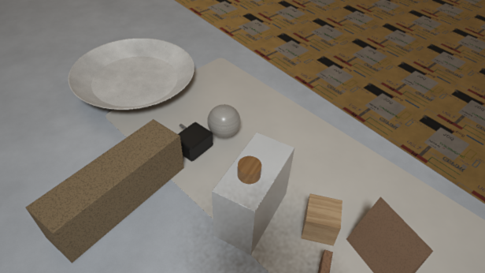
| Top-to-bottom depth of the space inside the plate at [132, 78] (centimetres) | 2 |
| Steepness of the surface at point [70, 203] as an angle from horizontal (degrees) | 0 |
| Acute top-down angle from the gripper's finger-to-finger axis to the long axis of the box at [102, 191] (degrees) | 52 |
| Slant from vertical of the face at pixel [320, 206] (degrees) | 90 |
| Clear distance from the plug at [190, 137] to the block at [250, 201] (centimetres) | 7 |
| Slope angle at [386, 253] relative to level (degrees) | 66 |
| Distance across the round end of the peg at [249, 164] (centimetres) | 2 |
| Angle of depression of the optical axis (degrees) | 45 |
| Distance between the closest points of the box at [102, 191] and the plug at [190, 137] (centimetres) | 1 |
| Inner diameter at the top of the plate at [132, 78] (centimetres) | 18 |
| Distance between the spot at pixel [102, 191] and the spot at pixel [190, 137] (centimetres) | 13 |
